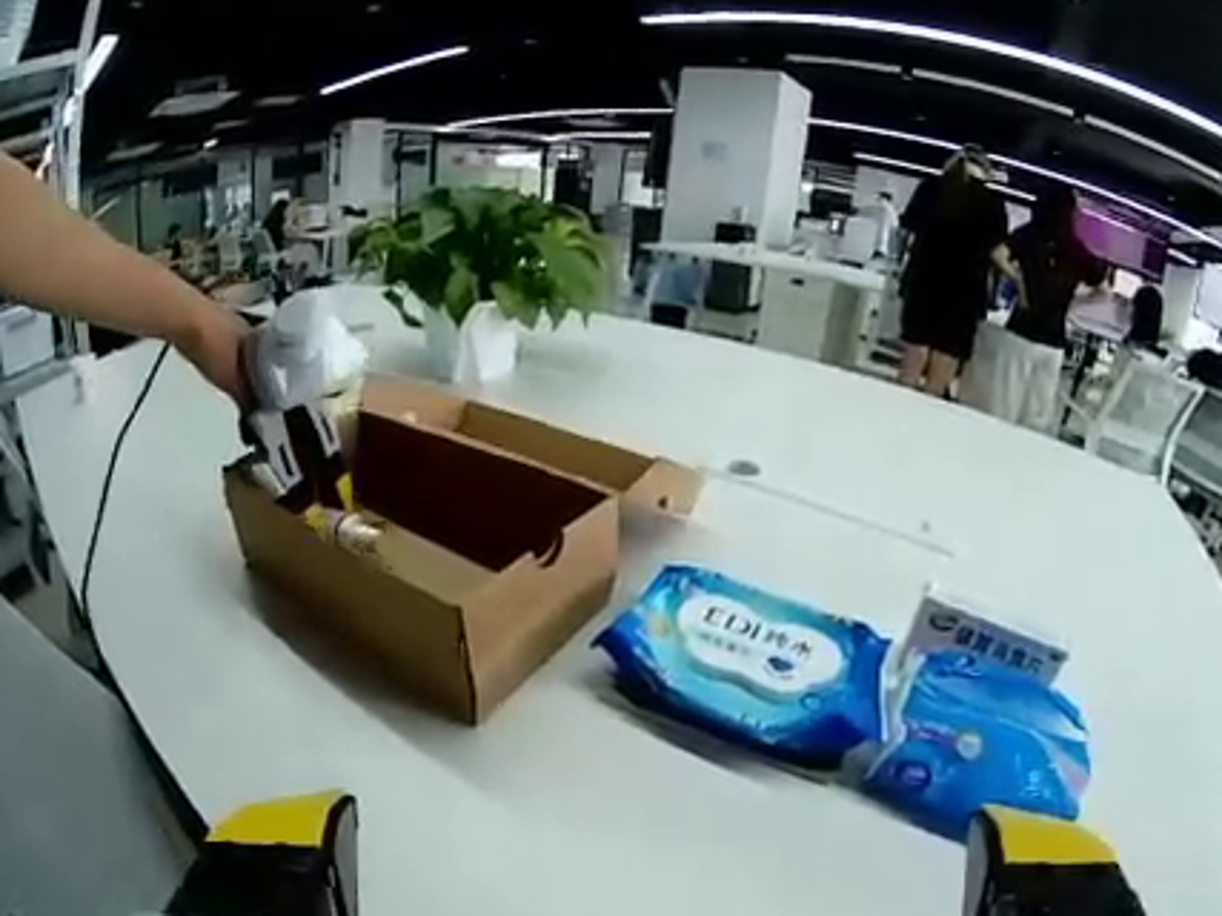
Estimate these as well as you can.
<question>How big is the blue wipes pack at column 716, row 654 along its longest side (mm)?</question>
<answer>168 mm</answer>
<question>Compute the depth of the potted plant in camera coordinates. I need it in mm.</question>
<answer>745 mm</answer>
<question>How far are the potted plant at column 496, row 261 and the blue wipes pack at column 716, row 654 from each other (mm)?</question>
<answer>637 mm</answer>
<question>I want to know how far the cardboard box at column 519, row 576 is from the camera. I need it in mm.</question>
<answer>326 mm</answer>
